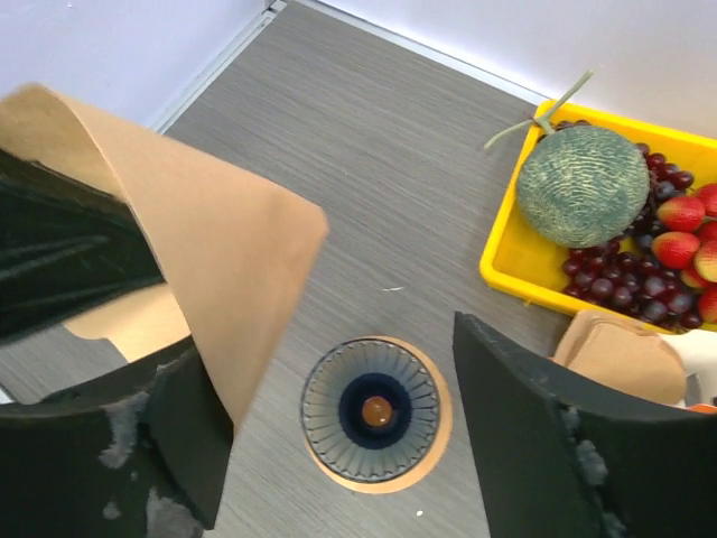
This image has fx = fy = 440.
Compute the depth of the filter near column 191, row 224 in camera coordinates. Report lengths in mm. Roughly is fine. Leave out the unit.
111
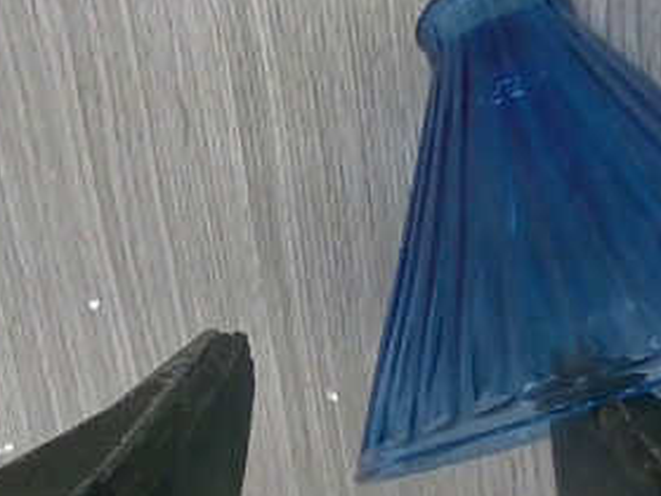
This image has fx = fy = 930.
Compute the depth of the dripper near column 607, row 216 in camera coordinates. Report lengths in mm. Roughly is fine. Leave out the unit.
141
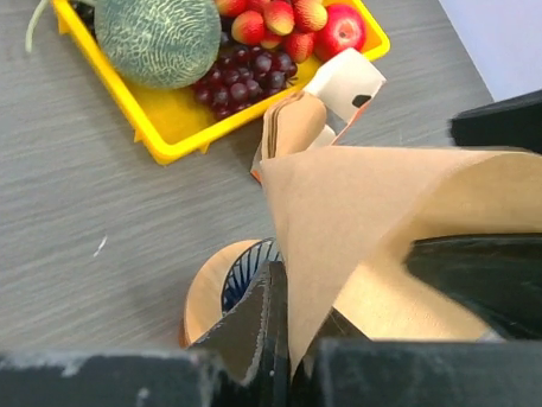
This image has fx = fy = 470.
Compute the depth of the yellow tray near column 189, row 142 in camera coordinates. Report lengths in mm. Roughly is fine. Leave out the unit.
481
